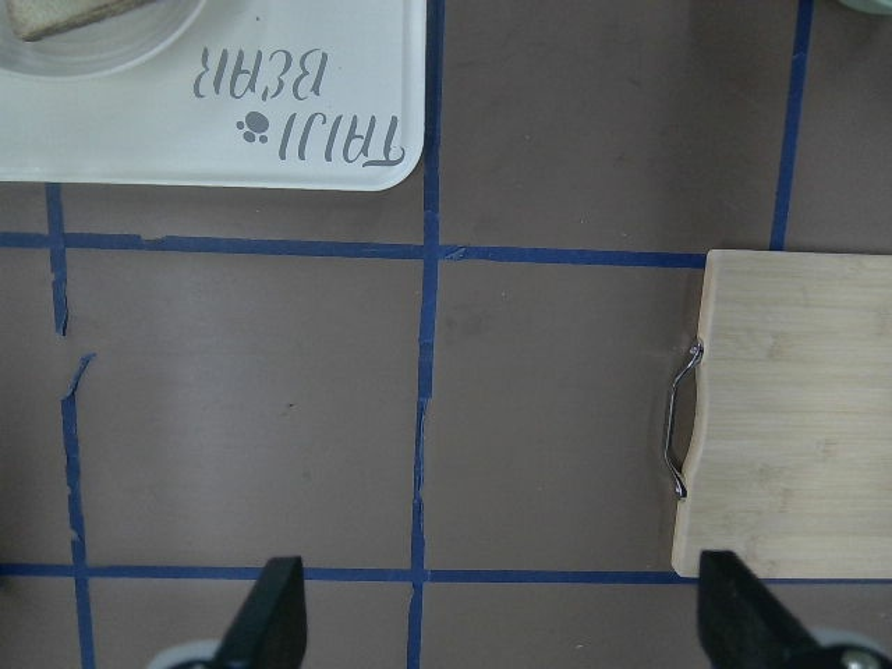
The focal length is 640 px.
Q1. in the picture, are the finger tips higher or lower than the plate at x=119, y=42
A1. In the picture, the finger tips appear lower than the plate at x=119, y=42.

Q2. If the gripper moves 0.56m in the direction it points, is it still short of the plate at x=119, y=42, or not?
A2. Nope.

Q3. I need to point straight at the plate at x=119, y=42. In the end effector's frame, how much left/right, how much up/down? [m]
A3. Go 0.218m left and 0.217m up.

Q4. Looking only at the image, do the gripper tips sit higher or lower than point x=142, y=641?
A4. The gripper tips are higher in the image.

